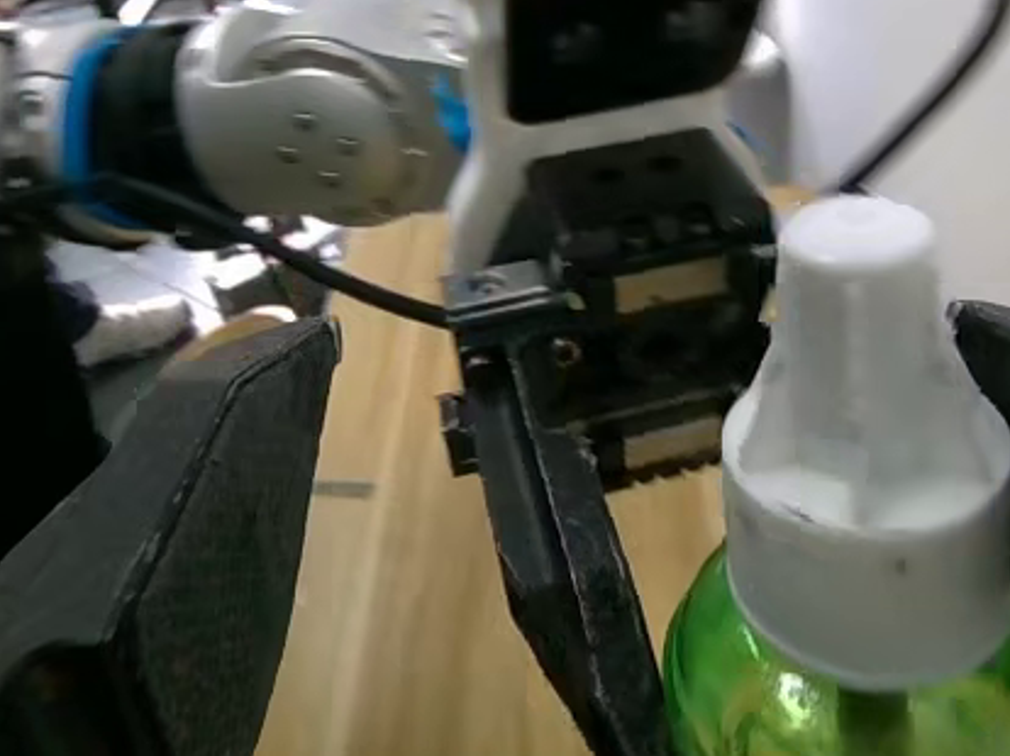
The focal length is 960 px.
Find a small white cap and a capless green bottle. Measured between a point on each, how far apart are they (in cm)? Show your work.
Small white cap: pixel (867, 449), depth: about 8.0 cm
Capless green bottle: pixel (867, 681), depth: about 8.3 cm
Difference across the image: about 2.1 cm
Depth difference = 8.3 - 8.0 = 0.3 cm
Straight-line distance = sqrt(difference across the image^2 + depth difference^2) = sqrt(2.1^2 + 0.3^2) = 2.1 cm
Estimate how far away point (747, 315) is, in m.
0.165
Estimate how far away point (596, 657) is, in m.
0.108
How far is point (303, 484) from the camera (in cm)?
9.3
